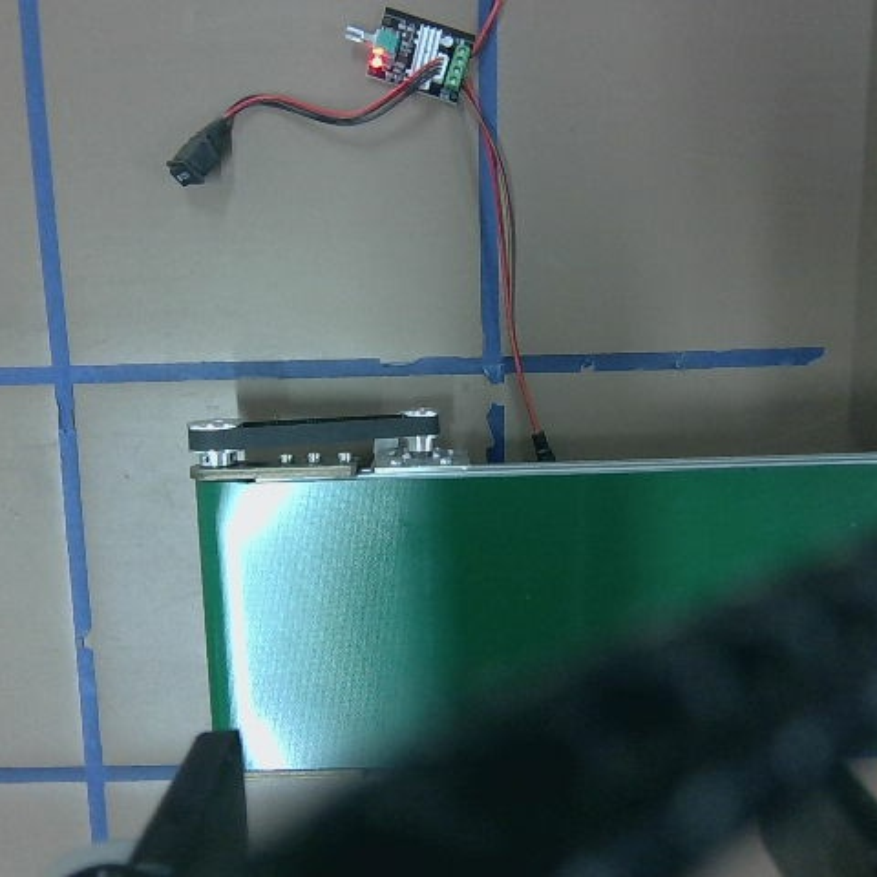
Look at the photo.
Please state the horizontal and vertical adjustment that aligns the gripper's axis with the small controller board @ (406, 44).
Go 2.6 cm to the left and 23.1 cm up.
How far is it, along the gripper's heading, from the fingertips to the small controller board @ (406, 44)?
The small controller board @ (406, 44): 31.0 cm.
